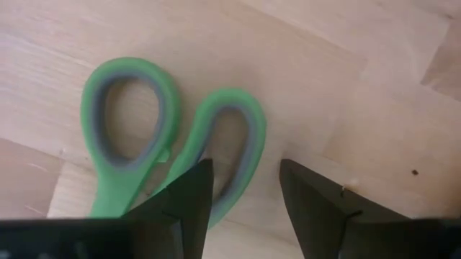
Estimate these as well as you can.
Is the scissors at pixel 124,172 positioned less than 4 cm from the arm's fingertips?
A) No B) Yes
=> A
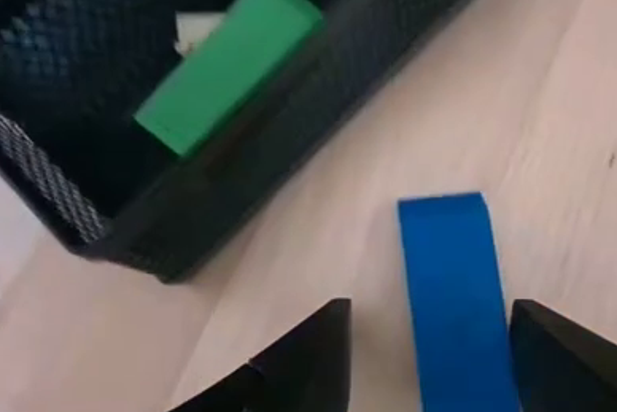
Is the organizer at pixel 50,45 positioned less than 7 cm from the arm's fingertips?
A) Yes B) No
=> B
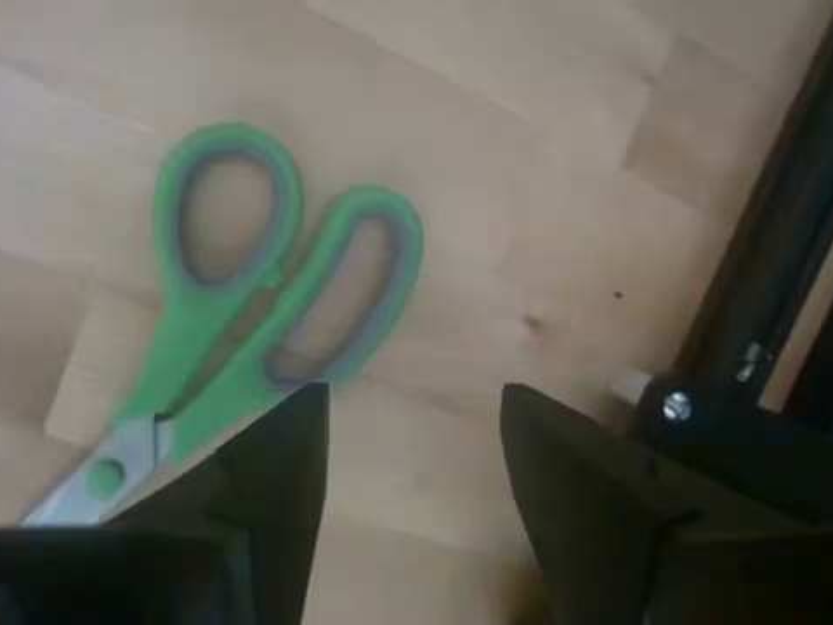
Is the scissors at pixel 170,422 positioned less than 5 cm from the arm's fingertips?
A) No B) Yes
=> A
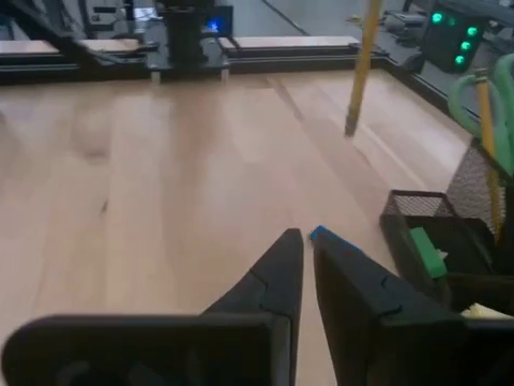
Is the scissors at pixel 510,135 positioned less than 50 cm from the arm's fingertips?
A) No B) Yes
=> B
